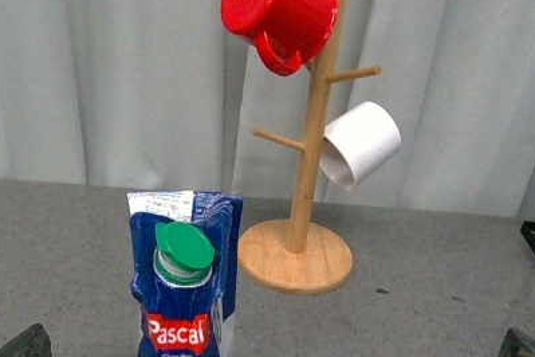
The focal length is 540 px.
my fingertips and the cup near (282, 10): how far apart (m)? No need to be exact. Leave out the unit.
0.36

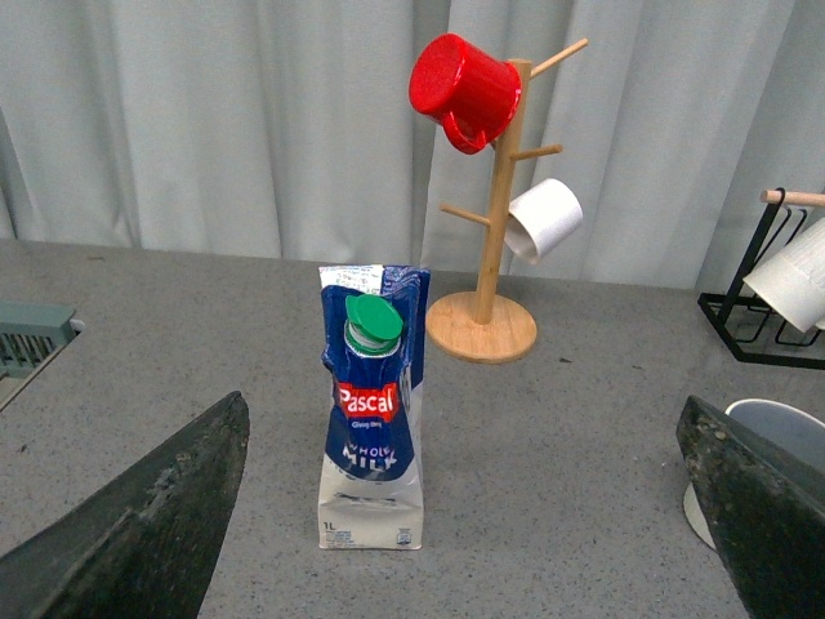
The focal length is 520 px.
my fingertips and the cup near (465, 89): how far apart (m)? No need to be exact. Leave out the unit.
0.36

